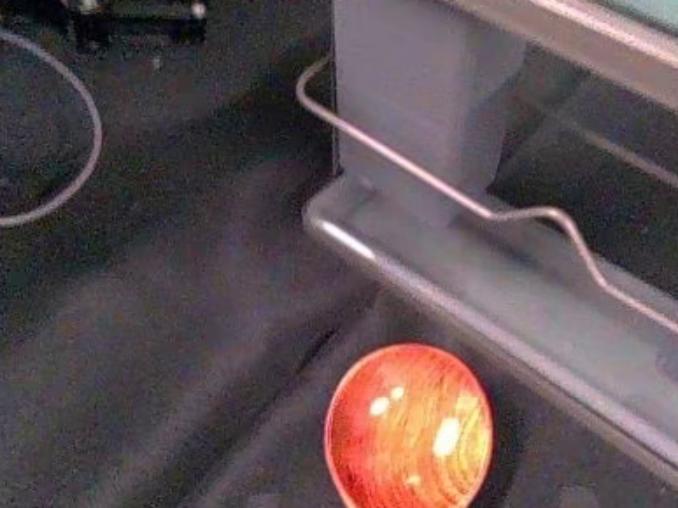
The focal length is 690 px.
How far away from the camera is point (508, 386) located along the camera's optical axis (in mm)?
281

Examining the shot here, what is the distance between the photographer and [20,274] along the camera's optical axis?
0.321m

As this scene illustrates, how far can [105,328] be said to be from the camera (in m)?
0.304

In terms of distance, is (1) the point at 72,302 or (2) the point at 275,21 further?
(2) the point at 275,21

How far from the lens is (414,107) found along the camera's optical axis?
9.51 inches

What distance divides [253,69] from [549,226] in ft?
0.638

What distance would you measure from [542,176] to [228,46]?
20.2 centimetres

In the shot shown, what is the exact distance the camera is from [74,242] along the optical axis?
331mm

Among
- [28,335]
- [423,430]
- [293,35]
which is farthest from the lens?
[293,35]

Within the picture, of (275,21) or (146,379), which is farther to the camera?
(275,21)

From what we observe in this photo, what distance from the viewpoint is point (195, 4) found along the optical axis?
28.7 cm

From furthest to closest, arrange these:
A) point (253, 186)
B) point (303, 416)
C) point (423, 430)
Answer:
point (253, 186)
point (303, 416)
point (423, 430)

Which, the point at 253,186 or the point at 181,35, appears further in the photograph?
the point at 253,186

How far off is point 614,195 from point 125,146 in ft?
0.837

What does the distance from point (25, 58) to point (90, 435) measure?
243 mm

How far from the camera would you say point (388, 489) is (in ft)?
0.796

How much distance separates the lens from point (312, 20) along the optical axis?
1.428 feet

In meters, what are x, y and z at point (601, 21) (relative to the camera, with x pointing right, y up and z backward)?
(0.065, 0.057, -0.166)

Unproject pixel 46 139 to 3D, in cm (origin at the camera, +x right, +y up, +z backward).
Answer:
(-15.4, 6.1, -37.1)

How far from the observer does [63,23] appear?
0.926ft

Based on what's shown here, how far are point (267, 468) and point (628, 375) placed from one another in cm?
14.9

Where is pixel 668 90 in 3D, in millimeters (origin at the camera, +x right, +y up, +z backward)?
(79, 40, -162)

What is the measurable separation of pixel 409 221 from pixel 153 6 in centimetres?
14.5
